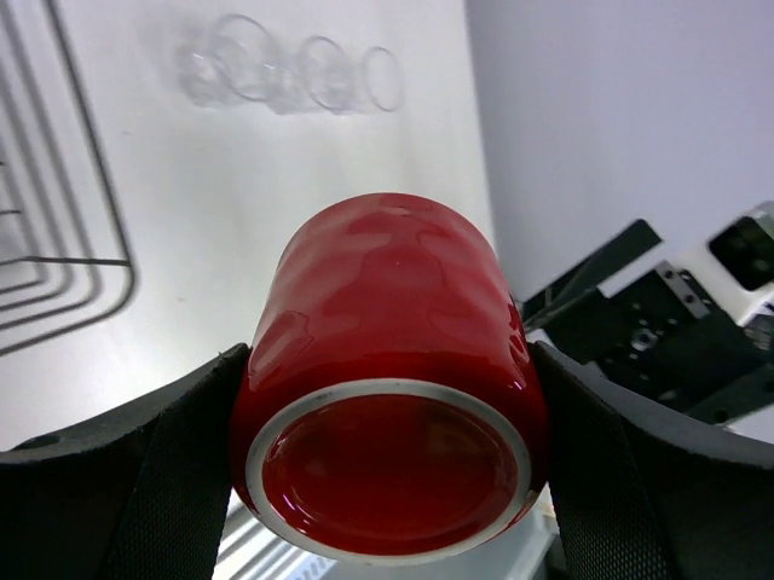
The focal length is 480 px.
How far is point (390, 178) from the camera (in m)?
0.613
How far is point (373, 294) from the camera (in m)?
0.111
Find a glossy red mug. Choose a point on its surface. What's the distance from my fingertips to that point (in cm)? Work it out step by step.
Where the fingertips would meet: at (388, 350), depth ≈ 14.9 cm
Glossy red mug: at (391, 417), depth ≈ 10.5 cm
Forward = object depth - fingertip depth = 10.5 - 14.9 = -4.4 cm
Right of the fingertips ≈ 0.1 cm
Down from the fingertips ≈ 0.9 cm
Straight-line distance = sqrt(forward^2 + right^2 + down^2) = sqrt((-4.4)^2 + 0.1^2 + 0.9^2) = 4.5 cm
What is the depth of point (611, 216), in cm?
76.2
